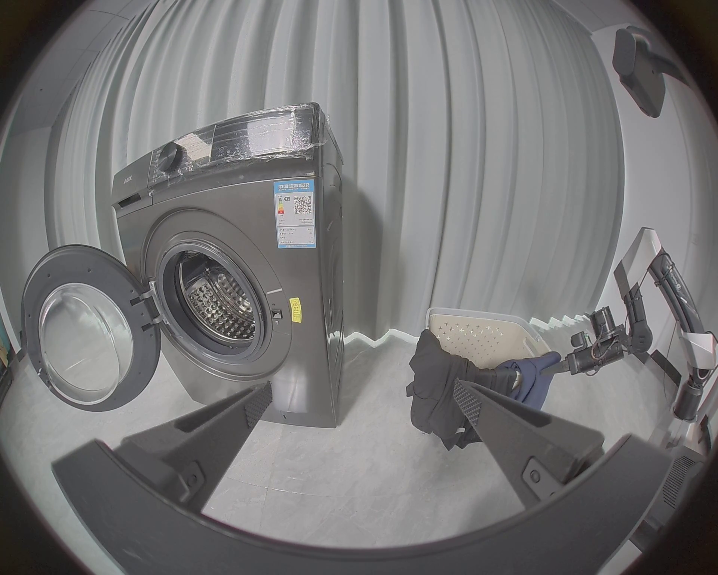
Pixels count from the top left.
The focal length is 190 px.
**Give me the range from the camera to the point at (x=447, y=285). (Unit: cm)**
I'd say 95.9 centimeters.

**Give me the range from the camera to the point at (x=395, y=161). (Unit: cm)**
I'd say 71.1 centimeters.

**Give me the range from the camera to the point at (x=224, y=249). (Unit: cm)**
I'd say 33.0 centimeters.

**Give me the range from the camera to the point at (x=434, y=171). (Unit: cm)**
I'd say 71.6 centimeters.

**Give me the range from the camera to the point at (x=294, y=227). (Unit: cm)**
I'd say 30.3 centimeters.

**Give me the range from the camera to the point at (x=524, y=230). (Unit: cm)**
I'd say 82.3 centimeters.

